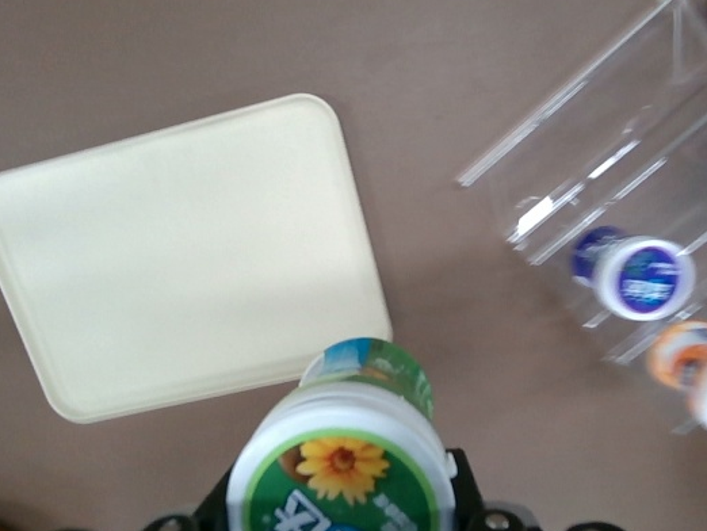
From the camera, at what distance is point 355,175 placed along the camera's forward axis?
0.500 metres

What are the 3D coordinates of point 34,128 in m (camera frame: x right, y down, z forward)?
(-0.308, -0.133, 0.529)

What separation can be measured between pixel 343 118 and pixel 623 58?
25.5cm

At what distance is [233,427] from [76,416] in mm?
176

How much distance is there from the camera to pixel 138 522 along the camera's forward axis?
60.0 cm

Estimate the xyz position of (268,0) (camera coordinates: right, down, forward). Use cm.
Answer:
(-7.5, -23.7, 48.1)

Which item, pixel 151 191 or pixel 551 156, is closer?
pixel 551 156

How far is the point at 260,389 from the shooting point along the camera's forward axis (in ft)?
1.812

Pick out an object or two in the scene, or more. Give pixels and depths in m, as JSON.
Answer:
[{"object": "green gum", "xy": [341, 505], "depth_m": 0.116}, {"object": "tray", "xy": [180, 248], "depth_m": 0.533}]

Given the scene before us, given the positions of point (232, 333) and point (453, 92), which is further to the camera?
point (232, 333)

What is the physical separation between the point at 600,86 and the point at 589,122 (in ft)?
0.106

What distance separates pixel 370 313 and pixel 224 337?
0.154m

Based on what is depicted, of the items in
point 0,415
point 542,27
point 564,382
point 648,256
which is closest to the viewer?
point 648,256

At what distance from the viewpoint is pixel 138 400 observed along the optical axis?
0.570 metres

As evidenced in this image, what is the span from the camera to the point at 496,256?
498mm

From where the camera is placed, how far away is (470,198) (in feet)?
1.610

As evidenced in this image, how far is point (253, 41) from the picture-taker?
48.9 cm

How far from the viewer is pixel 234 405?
56.0 cm
